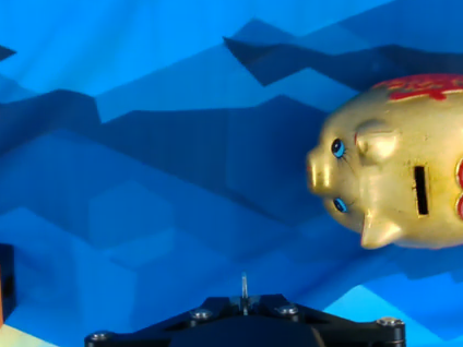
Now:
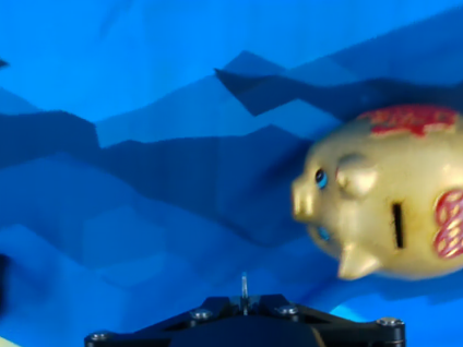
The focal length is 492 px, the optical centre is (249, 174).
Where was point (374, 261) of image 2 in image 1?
[396, 228]
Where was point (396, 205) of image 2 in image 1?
[418, 169]
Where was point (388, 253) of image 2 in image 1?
[411, 219]
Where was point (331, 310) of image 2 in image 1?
[348, 287]
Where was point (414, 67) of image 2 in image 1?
[428, 31]
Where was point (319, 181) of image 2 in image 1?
[336, 151]
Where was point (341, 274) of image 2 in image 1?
[363, 242]
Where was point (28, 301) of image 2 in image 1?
[39, 290]
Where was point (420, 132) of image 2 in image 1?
[440, 96]
